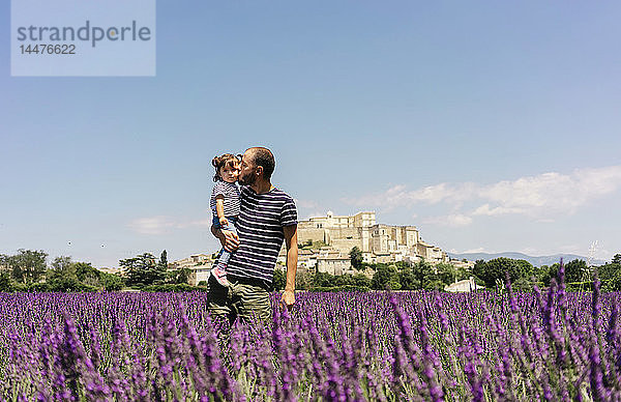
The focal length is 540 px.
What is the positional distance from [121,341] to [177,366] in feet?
1.80

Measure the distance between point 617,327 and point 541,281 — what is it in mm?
14917

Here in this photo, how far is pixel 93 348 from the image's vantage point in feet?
6.75

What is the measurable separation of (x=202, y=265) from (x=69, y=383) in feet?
245

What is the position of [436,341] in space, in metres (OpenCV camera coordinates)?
(0.94, 1.05, 4.06)

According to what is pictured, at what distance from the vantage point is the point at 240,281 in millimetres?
3666

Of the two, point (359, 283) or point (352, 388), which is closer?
point (352, 388)

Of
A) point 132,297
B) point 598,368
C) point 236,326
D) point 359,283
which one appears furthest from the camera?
point 359,283

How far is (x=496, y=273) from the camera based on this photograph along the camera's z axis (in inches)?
881

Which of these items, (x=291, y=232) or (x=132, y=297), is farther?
(x=132, y=297)

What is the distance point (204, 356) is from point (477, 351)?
4.03 feet

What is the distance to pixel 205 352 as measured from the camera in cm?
156

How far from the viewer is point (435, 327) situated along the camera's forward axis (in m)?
4.60

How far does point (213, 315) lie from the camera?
371cm

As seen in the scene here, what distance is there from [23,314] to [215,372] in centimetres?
541

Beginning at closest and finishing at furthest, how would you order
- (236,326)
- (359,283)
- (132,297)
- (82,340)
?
(236,326), (82,340), (132,297), (359,283)

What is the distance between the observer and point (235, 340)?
2385 millimetres

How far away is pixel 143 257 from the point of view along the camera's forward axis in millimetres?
24703

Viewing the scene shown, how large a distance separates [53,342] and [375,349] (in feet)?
4.39

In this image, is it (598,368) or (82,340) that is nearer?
(598,368)

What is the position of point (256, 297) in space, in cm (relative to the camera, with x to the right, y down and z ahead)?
(-37, 65, 366)

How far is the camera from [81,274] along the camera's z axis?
3275cm

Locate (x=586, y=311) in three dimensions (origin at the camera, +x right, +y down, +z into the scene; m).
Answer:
(2.34, 0.94, 4.62)
